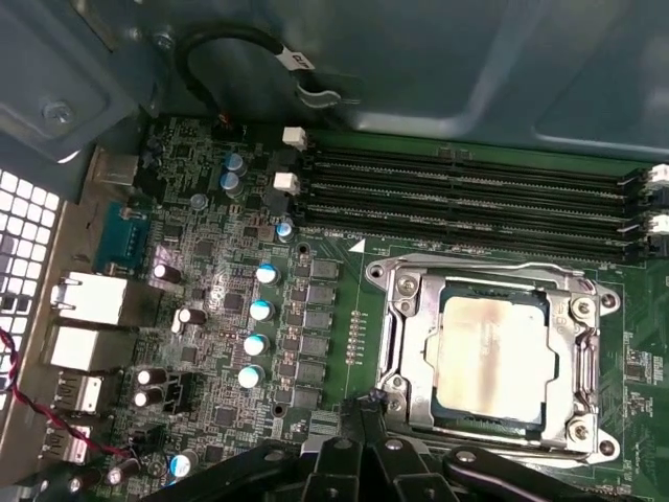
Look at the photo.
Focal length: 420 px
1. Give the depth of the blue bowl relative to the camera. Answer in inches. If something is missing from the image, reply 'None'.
None
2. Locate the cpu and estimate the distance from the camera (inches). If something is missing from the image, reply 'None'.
<489, 356>, 6.2 inches
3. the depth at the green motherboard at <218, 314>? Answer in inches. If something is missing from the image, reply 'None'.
6.9 inches
